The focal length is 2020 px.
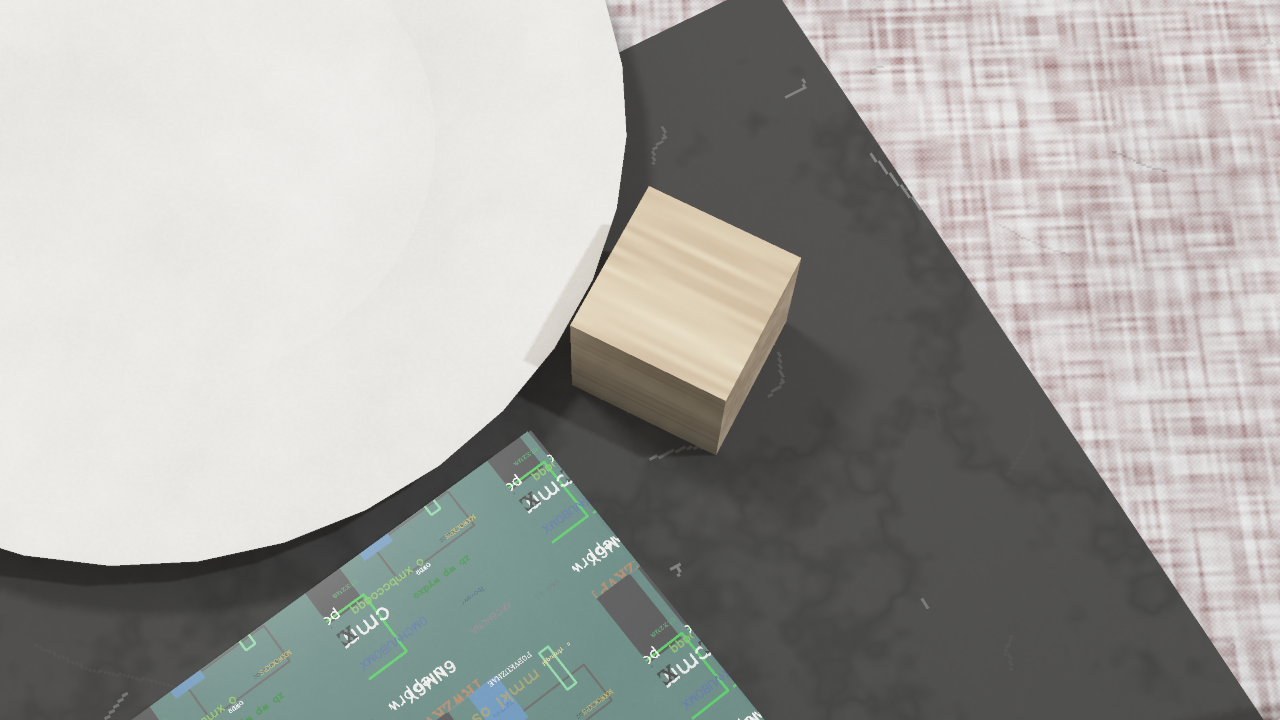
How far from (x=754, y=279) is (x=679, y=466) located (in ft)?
0.188

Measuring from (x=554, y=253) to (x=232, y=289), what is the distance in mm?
86

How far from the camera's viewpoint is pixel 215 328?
0.530 meters

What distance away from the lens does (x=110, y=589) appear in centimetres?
50.9

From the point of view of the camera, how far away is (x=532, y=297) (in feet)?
1.715

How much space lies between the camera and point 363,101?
555mm

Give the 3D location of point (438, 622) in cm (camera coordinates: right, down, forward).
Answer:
(-4.8, 6.3, 48.7)

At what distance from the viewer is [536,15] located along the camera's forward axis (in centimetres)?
55.4

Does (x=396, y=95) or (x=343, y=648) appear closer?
(x=343, y=648)

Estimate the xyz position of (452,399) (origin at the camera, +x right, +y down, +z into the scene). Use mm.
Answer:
(-47, 10, 512)

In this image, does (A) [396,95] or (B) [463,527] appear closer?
(B) [463,527]

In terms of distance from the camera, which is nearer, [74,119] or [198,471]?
[198,471]

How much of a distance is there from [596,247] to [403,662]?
119mm

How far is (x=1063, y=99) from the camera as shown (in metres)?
0.565

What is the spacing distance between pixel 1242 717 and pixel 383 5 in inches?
11.70

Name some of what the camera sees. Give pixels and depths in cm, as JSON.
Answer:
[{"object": "cube", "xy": [682, 319], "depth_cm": 49.3}]

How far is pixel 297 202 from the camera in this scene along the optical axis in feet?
1.783

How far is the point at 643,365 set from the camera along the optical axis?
0.491 metres
